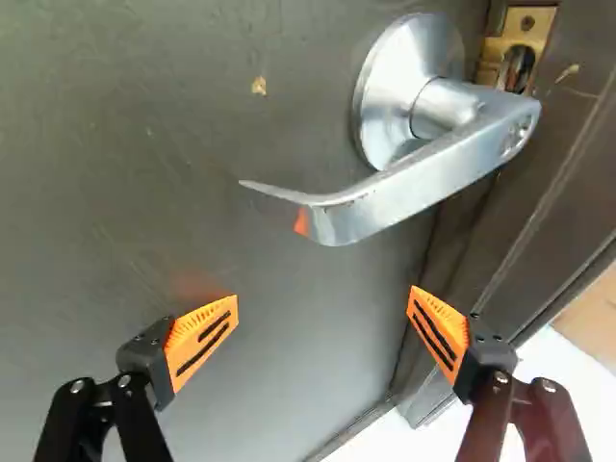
[request] I'd like the distance from the camera to the spot at pixel x=229, y=323. No need to be exact.
[reply] about 163 millimetres
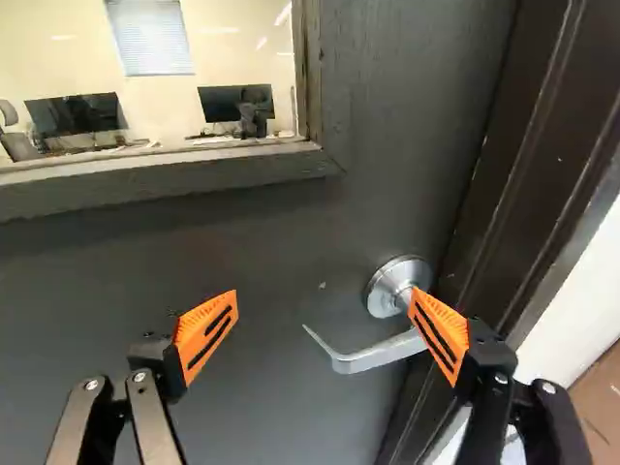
[request] I'd like the distance from the camera to the silver lever near x=373, y=358. No need to be exact.
[reply] about 202 millimetres
